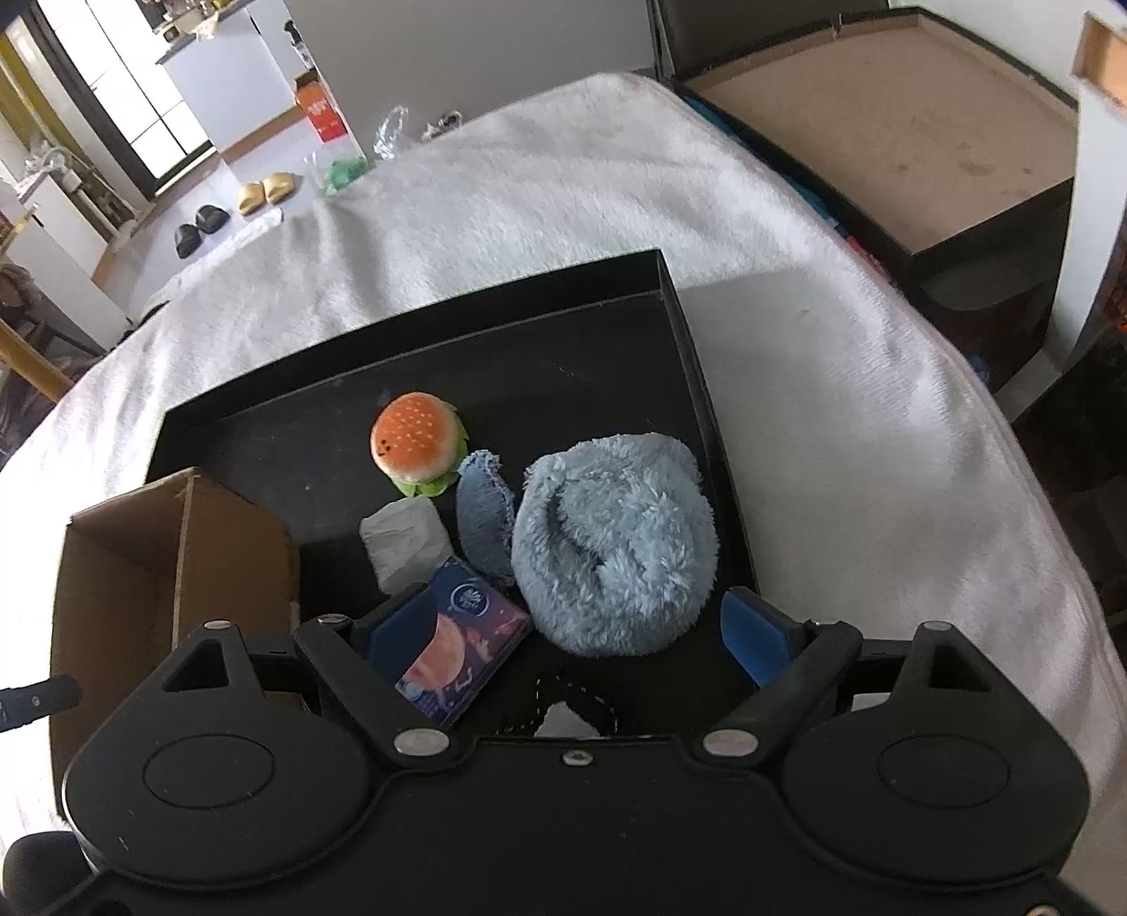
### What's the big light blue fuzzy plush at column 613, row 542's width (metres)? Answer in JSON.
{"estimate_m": 0.08}

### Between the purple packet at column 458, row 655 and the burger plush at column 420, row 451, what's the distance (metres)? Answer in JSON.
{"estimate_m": 0.10}

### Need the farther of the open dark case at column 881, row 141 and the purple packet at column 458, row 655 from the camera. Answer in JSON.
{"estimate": "open dark case"}

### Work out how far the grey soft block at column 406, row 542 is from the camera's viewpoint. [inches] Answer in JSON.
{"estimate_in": 9}

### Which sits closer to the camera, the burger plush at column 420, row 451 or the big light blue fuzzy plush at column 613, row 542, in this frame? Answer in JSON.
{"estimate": "big light blue fuzzy plush"}

